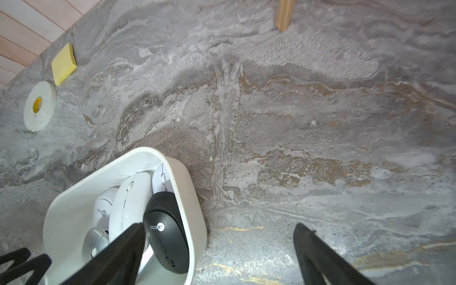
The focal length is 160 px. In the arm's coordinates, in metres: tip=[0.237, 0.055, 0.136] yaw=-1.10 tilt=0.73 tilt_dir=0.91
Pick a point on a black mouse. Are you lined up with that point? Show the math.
Black mouse: at (162, 221)
Where the gripper would land, going straight down: (253, 199)
Offset right in the picture ≈ -0.097 m
Offset up in the picture ≈ -0.020 m
Picture right, in the arm's axes = (cos(yaw), sin(yaw)) = (cos(-1.10), sin(-1.10)) = (0.454, -0.891)
Picture up, in the arm's axes = (-sin(yaw), cos(yaw)) = (0.891, 0.454)
Move = offset right * picture right + offset up * picture up = -0.097 * (0.454, -0.891) + (-0.020) * (0.891, 0.454) = (-0.062, 0.077) m
New position = tip + move = (0.237, 0.055) + (-0.062, 0.077) = (0.175, 0.132) m
Length of the move = sqrt((-0.062)^2 + 0.077^2) = 0.099 m
Lined up (within 0.02 m)? 0.099 >= 0.02, so no
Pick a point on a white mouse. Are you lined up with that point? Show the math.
White mouse: at (133, 195)
Where the gripper would land, going straight down: (253, 199)
Offset right in the picture ≈ -0.163 m
Offset up in the picture ≈ 0.001 m
Picture right, in the arm's axes = (cos(yaw), sin(yaw)) = (cos(-1.10), sin(-1.10)) = (0.454, -0.891)
Picture up, in the arm's axes = (-sin(yaw), cos(yaw)) = (0.891, 0.454)
Move = offset right * picture right + offset up * picture up = -0.163 * (0.454, -0.891) + 0.001 * (0.891, 0.454) = (-0.073, 0.146) m
New position = tip + move = (0.237, 0.055) + (-0.073, 0.146) = (0.164, 0.201) m
Length of the move = sqrt((-0.073)^2 + 0.146^2) = 0.163 m
Lined up (within 0.02 m)? 0.163 >= 0.02, so no
